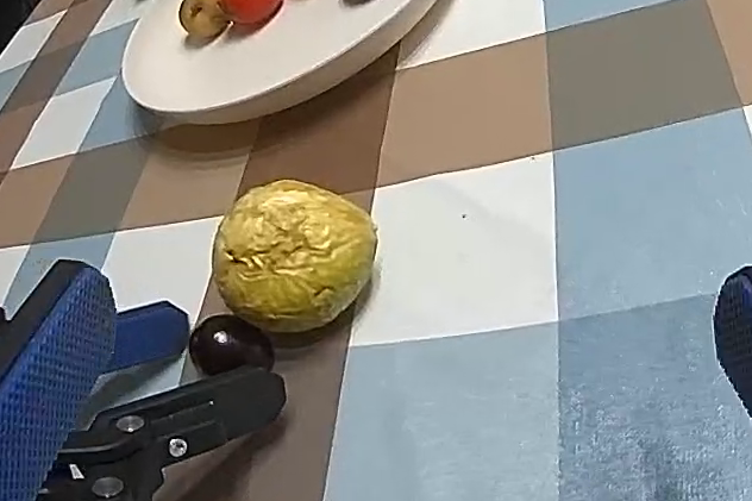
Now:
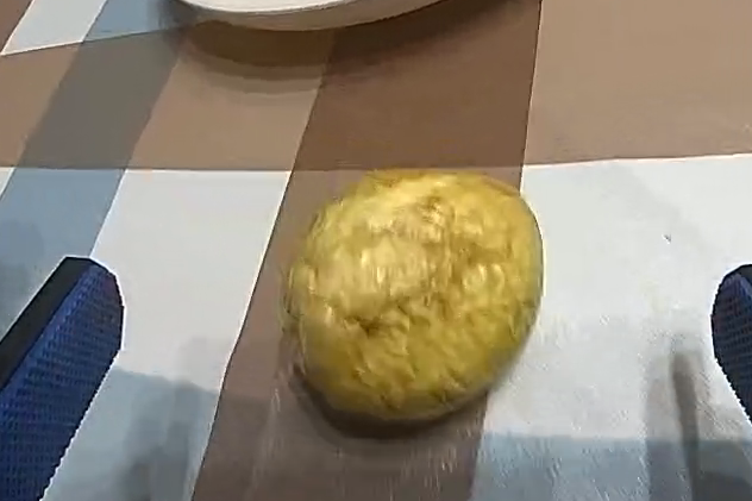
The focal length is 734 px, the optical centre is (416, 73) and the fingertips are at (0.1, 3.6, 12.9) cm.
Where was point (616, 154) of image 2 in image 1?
[435, 172]
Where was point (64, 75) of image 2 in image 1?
[64, 178]
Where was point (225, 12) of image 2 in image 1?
[181, 113]
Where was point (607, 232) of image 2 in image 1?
[427, 220]
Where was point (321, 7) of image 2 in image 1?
[246, 100]
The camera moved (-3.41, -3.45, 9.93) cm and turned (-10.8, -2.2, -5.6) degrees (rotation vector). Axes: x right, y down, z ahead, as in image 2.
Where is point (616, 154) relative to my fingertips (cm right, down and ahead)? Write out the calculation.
Match in image 1: (435, 172)
Lens distortion: small
Corrected for the turn = (435, 172) rotated by (10.8, 2.2, 5.6) degrees = (460, 36)
Shift in x = 460 - 616 = -156 px
Pixels from centre = 460 - 416 = 44 px
Depth = (focal length · move right - pixels from centre · move ahead) / shift = (734 · (-3.41) - 44 · 9.93) / (-156) = (-2502.94 - 436.92) / (-156) = -2939.86 / (-156) = 18.8 cm
Right of the camera ≈ 5.3 cm
Down from the camera ≈ 2.1 cm
Offset = (right, down, depth) - fingertips = (5.3, 2.1, 18.8) - (0.1, 3.6, 12.9) = (5.2, -1.5, 5.9) cm
Between the fingers? no
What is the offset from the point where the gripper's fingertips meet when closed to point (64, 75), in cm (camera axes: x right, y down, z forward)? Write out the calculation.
Match in image 1: (64, 178)
Lens distortion: too large to triangulate
Depth by eye ≈ 29.8 cm
Right of the camera ≈ -15.6 cm
Down from the camera ≈ 0.1 cm
Offset = (right, down, depth) - fingertips = (-15.6, 0.1, 29.8) - (0.1, 3.6, 12.9) = (-15.7, -3.5, 16.9) cm
Between the fingers? no
